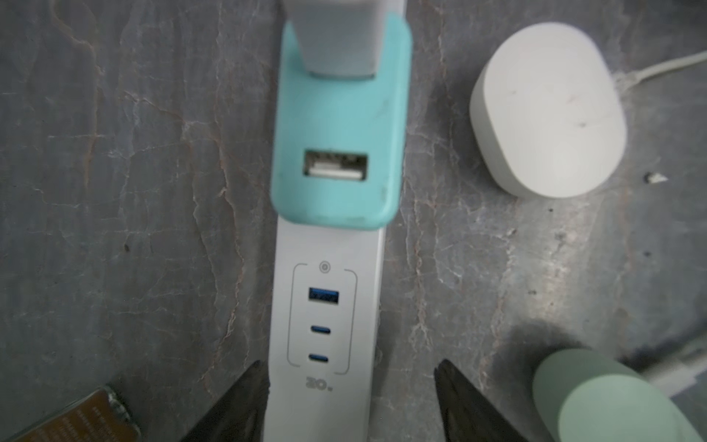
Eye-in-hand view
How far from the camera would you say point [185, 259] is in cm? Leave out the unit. 14.2
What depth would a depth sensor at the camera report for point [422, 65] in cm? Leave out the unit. 11.6
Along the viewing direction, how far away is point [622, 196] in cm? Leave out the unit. 10.6
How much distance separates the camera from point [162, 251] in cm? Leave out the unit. 14.4
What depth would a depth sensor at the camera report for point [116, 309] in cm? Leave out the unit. 15.2
